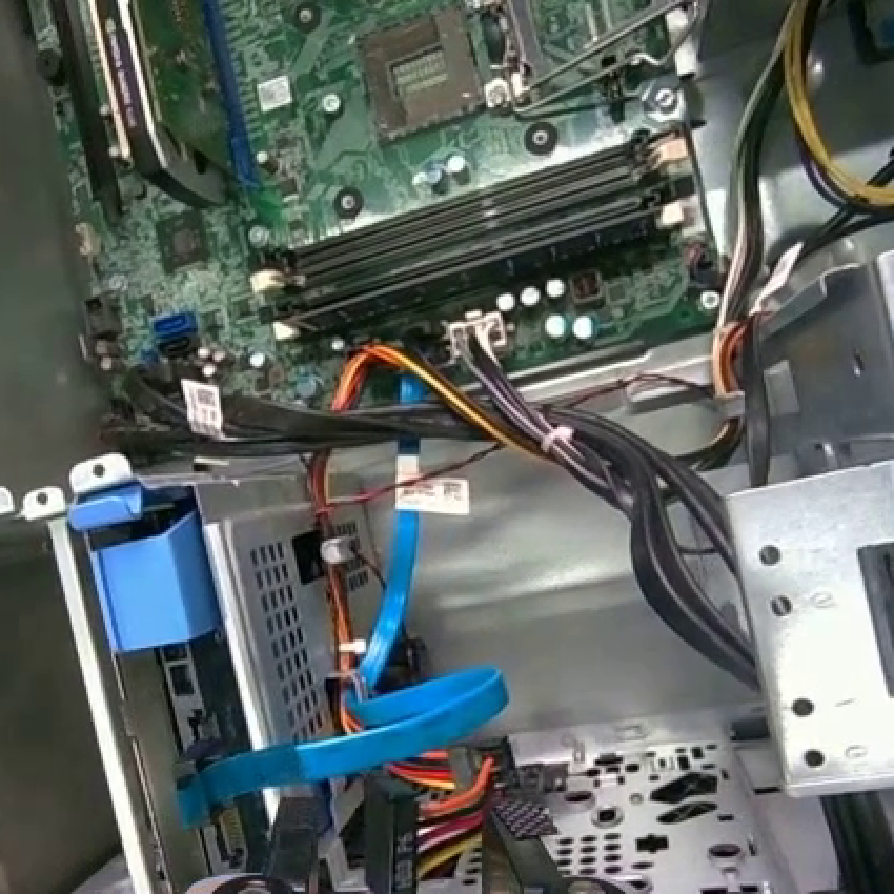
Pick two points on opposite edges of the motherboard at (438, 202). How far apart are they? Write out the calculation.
True size ≈ 25.3 cm
Edge pixels: (74, 202), (699, 202)
Size in pixels = 699 − 74 = 625 px
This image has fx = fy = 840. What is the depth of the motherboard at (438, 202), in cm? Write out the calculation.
Distance = focal length × true size / size in pixels = 840 × 25.3 / 625 = 34.0 cm
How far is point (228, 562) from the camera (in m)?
0.213
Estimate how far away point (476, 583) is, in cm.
34.2
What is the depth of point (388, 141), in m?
0.319
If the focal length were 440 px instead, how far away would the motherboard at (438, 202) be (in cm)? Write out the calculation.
Distance = focal length × true size / size in pixels = 440 × 25.3 / 625 = 17.8 cm
